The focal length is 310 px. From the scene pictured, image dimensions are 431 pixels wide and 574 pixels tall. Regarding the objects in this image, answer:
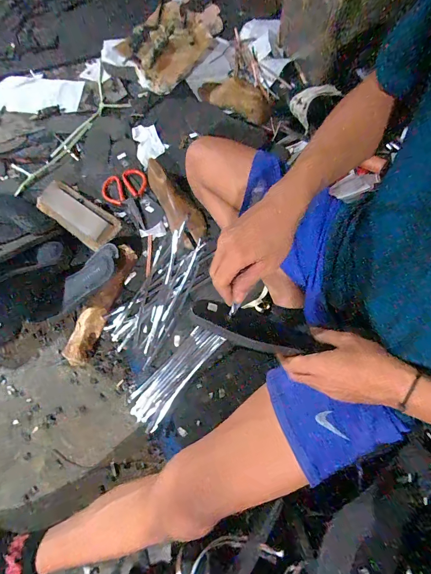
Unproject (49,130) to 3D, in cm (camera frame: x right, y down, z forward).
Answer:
(-47.9, -45.2, 87.0)

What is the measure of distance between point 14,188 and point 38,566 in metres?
0.814

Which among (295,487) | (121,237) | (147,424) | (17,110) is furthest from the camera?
(17,110)

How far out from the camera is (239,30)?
95.0cm

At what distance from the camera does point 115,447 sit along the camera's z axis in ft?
1.994

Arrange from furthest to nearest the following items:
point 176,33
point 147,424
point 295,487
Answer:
point 176,33 > point 147,424 > point 295,487

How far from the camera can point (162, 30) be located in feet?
2.647

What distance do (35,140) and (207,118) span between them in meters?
0.499

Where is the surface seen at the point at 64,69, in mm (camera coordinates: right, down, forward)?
(-476, -683, 944)

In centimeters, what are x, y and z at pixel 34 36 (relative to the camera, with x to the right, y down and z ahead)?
(-59.8, -82.6, 98.7)

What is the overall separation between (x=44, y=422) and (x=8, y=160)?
2.308ft

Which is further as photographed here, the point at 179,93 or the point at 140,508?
the point at 179,93

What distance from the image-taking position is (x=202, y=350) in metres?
0.633

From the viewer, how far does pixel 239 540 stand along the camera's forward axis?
18.53 inches

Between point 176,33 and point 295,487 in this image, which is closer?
point 295,487

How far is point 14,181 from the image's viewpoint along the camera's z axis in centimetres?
82.0

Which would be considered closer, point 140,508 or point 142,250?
point 140,508

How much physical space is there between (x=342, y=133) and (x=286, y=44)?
756mm

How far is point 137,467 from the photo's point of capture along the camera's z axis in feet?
1.937

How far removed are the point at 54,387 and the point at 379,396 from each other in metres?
0.616

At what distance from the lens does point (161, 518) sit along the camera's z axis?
43.7cm

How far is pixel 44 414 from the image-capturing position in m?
0.632

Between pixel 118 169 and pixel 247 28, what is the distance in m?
0.626
